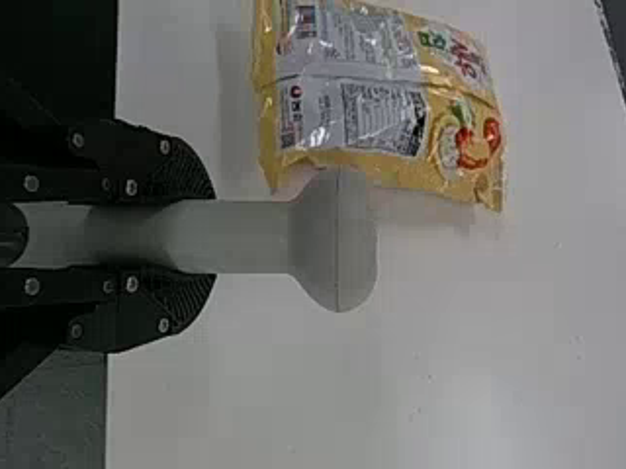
* **point x=574, y=434 depth value:** 37 cm
* **depth reading for point x=372, y=180:** 33 cm
* **camera range to point x=517, y=30:** 49 cm
* **point-to-point distance point x=421, y=383–point x=497, y=382:** 8 cm
* **point x=372, y=180 to point x=355, y=364 straight line:** 14 cm
